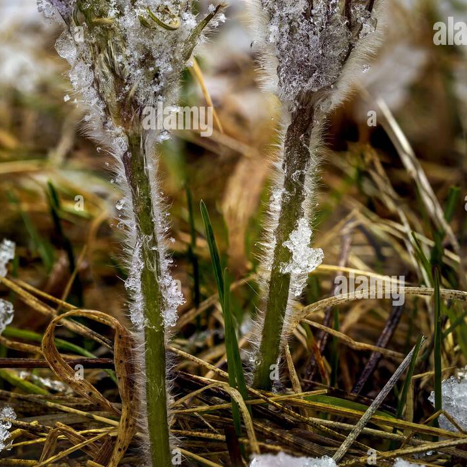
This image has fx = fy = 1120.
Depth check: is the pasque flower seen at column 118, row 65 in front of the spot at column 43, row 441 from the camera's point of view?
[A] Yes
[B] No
[A] Yes
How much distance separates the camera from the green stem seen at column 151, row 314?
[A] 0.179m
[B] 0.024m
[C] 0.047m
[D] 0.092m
[A] 0.179m
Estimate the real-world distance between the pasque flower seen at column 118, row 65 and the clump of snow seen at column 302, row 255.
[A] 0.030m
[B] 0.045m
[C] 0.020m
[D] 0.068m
[B] 0.045m
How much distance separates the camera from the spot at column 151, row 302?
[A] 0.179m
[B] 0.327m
[A] 0.179m
